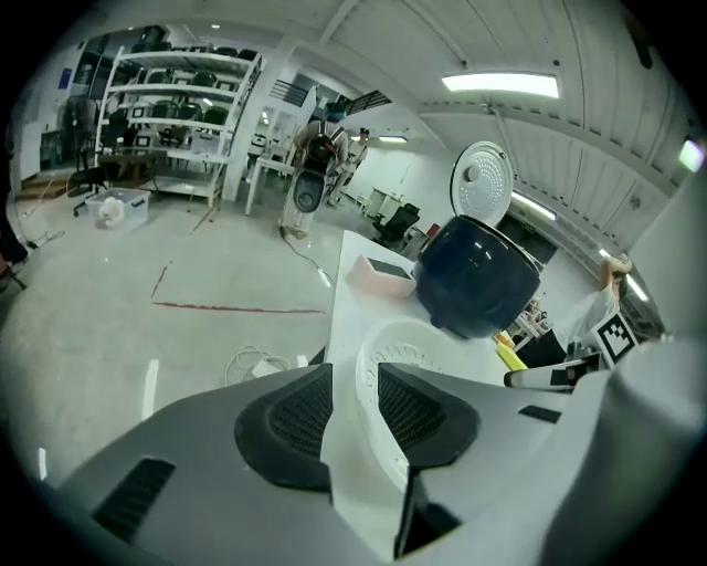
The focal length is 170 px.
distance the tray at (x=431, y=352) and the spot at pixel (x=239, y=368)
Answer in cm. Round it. ~87 cm
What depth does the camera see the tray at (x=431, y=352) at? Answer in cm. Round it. ~23 cm
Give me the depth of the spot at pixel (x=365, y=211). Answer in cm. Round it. ~407 cm
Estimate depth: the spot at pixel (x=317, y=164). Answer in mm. ~1473 mm
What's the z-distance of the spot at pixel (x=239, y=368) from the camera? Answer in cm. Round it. ~67 cm
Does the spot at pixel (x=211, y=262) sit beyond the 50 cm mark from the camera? yep
